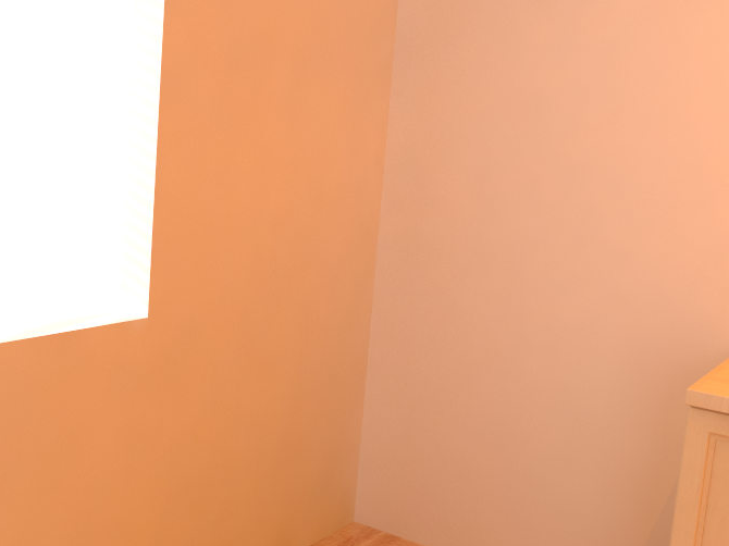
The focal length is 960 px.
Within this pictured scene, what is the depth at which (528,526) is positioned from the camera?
3183 mm

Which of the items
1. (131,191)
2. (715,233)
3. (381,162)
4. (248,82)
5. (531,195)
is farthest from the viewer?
(381,162)

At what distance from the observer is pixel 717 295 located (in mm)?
2826

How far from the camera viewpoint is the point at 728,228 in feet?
9.17

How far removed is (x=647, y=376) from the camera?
2945 mm

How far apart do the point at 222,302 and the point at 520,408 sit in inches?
42.4

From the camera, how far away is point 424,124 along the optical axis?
3.25 metres

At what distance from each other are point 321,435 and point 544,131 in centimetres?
123

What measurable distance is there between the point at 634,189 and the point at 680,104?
272 mm

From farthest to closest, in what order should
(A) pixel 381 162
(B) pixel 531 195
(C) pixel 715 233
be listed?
(A) pixel 381 162 → (B) pixel 531 195 → (C) pixel 715 233

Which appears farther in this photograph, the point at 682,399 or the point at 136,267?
the point at 682,399

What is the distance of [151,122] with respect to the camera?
2.37 meters

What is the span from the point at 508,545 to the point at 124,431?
1.44 m

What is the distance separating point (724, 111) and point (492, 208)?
2.44 feet

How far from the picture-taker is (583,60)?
117 inches

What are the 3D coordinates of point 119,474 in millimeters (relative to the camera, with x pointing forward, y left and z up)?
(2422, 624, -514)

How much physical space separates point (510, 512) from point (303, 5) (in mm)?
1745

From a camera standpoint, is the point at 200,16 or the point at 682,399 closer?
the point at 200,16

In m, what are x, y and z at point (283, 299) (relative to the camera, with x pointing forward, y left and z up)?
(2.94, 0.25, -0.08)

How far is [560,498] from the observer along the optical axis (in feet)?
10.2

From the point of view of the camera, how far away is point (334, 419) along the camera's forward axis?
3.31m

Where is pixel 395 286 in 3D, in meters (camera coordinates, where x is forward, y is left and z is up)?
(3.36, -0.11, -0.05)

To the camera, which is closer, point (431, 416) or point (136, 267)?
point (136, 267)
